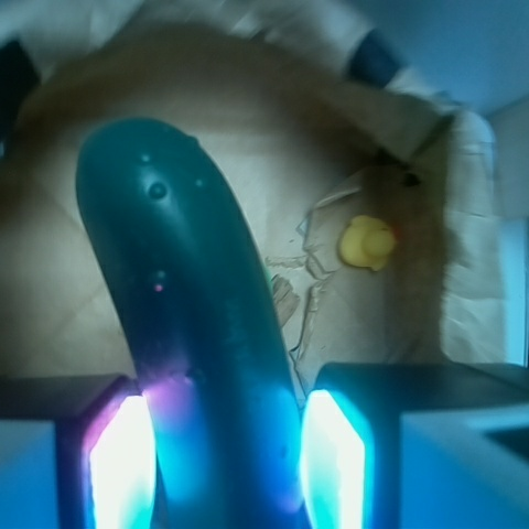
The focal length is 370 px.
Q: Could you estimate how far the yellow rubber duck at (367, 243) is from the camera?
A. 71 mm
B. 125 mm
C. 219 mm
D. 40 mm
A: C. 219 mm
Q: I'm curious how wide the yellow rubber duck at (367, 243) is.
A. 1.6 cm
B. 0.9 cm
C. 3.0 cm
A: C. 3.0 cm
